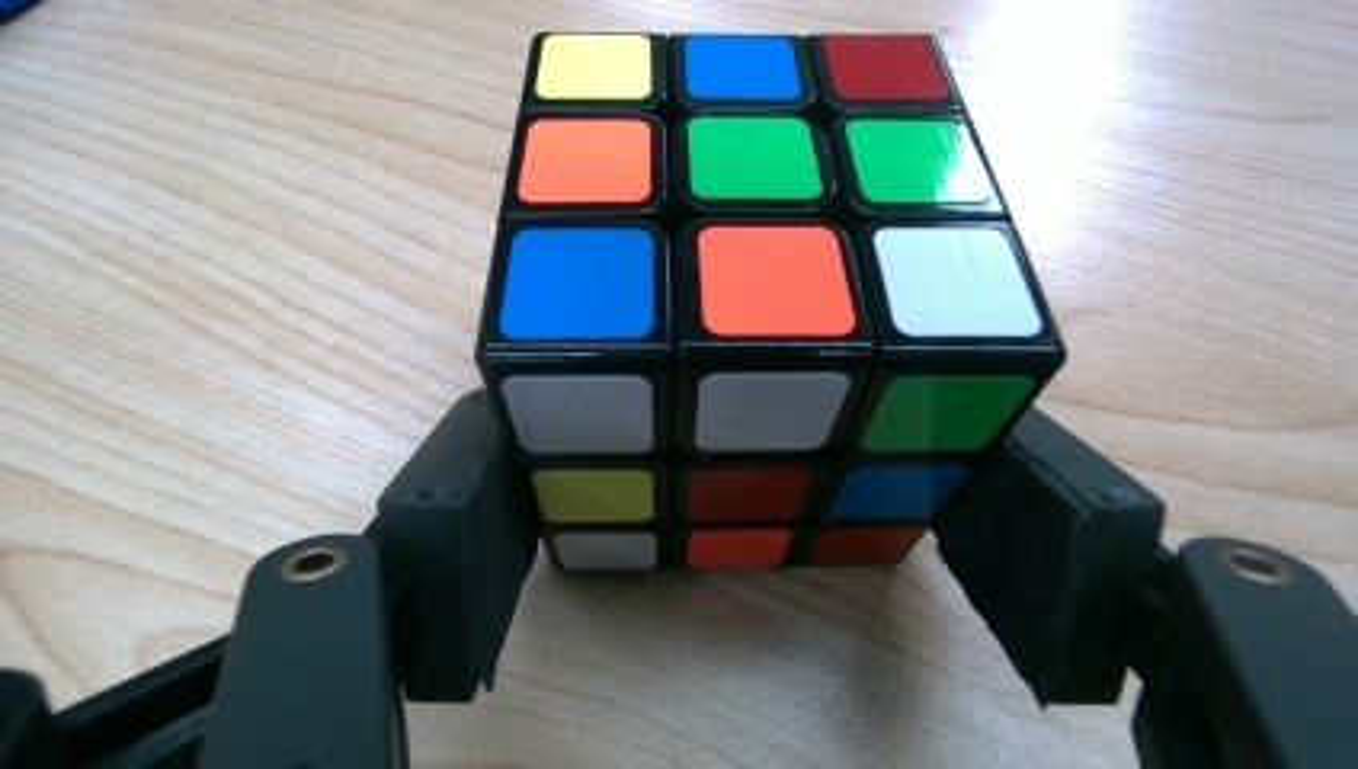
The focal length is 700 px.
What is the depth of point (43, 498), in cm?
11.6
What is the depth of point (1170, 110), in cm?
18.4
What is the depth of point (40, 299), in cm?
14.0
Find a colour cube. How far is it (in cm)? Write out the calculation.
Pixel: (754, 273)
Edges: (488, 301), (1042, 301)
Apparent size = 1042 - 488 = 554 px
Real size: about 4.9 cm
Distance from the camera = focal length * real size / apparent size = 700 * 4.9 / 554 = 6.2 cm
